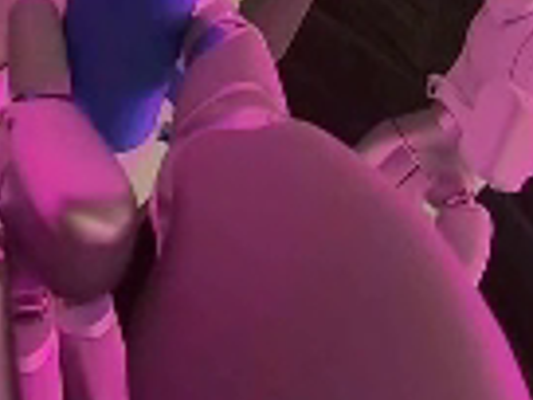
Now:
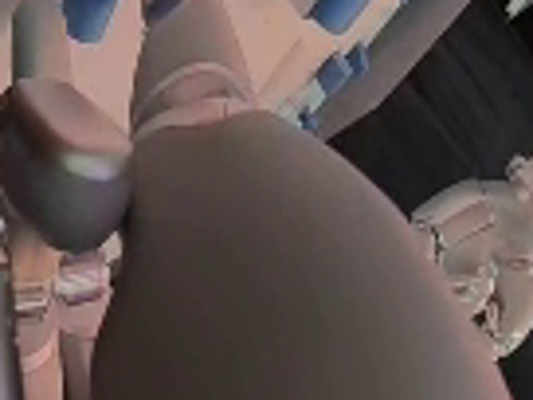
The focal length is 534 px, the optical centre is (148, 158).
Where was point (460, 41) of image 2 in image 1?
out of view
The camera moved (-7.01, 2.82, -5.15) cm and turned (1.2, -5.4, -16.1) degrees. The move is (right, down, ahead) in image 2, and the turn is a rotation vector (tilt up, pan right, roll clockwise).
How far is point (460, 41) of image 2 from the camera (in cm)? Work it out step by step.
In image 1: out of view, so can't triangulate
Estimated depth ≈ 155.4 cm
